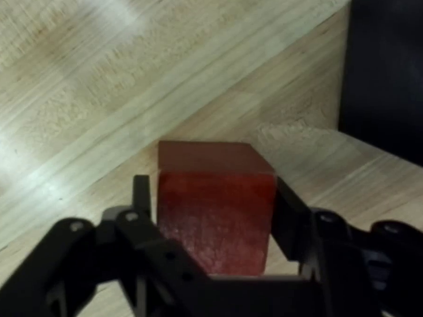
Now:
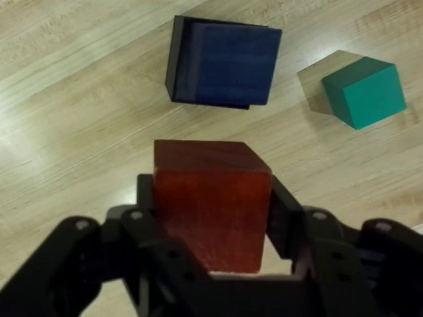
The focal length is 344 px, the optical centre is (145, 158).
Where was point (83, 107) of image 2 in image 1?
hidden
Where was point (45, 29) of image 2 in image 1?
[107, 65]
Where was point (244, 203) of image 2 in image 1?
moved
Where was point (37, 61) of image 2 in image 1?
[99, 121]
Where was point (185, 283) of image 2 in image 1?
on the gripper
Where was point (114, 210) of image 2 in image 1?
on the gripper
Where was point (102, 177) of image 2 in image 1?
hidden
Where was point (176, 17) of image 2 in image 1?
out of view
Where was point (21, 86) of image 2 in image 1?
[76, 169]
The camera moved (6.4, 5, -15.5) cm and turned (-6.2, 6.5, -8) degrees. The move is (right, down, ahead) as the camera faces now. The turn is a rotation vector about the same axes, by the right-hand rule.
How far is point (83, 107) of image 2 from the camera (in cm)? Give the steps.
In image 1: hidden, so can't triangulate
Depth by eye ~ 35.8 cm
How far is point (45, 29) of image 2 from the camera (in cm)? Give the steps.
In image 1: (107, 65)
Lens distortion: small
With the camera's turn undone = (107, 65) rotated by (6.2, -6.5, 8) degrees = (82, 14)
Disparity in x = 82 - 45 = 37 px
Pixels from centre = 82 - 145 = -63 px
Depth = (focal length * move right - pixels from centre * move ahead) / disparity = (344 * 6.4 - (-63) * (-15.5)) / 37 = (2201.6 - 976.5) / 37 = 1225.1 / 37 = 33.1 cm
